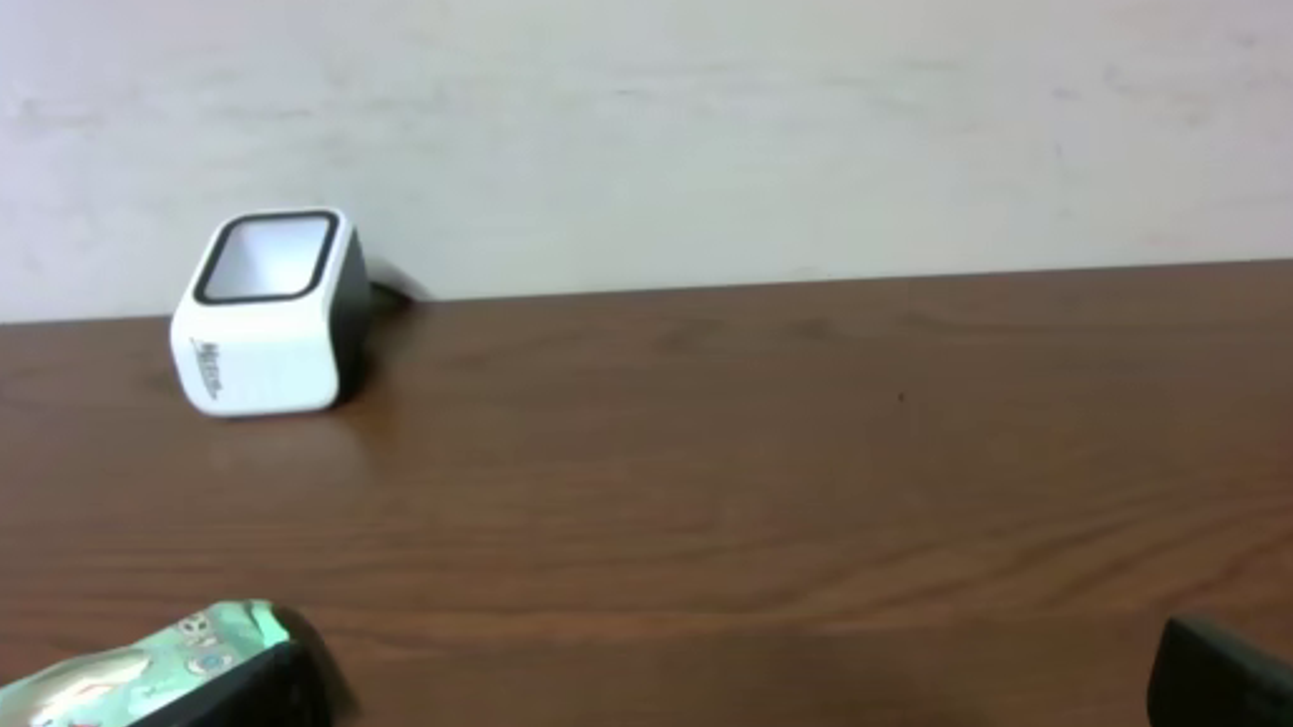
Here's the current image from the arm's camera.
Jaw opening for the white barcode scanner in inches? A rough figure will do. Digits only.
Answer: 4
